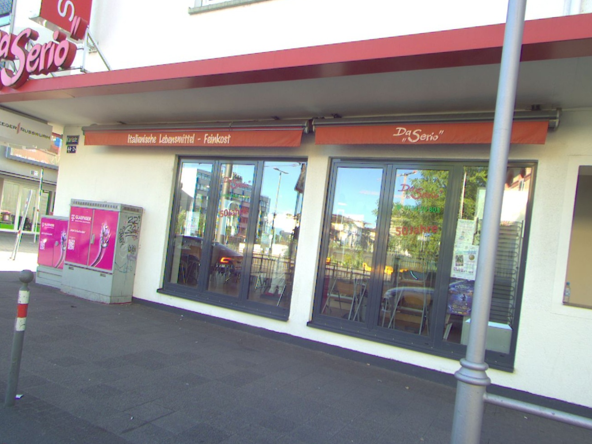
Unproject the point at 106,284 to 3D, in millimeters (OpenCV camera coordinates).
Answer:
(-3337, 1063, 7716)

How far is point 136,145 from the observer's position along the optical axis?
788 cm

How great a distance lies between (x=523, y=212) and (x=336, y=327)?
2778mm

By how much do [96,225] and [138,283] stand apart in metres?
1.26

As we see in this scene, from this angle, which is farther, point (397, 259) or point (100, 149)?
point (100, 149)

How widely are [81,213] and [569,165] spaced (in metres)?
7.72

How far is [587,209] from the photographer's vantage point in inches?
263

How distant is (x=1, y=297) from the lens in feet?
23.7

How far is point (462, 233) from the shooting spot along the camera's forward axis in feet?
18.6

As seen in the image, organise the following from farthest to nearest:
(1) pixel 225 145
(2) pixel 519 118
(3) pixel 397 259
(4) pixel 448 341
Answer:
(1) pixel 225 145 > (3) pixel 397 259 > (4) pixel 448 341 > (2) pixel 519 118

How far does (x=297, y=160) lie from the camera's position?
680 centimetres

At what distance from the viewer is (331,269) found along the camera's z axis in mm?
6868

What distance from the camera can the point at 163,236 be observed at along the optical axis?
7.88 metres

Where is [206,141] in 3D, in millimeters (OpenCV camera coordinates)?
(-1424, -1226, 7106)

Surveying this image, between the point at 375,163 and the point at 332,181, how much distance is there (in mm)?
684

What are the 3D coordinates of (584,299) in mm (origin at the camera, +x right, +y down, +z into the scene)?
(4240, 1108, 6565)

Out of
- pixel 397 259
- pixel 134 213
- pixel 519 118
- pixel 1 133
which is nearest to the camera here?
pixel 519 118

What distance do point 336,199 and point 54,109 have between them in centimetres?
559

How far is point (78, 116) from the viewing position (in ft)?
28.0

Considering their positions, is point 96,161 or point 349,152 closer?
point 349,152

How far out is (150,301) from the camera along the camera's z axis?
788 cm

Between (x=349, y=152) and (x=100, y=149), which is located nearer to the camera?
(x=349, y=152)

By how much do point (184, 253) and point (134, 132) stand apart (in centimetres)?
254
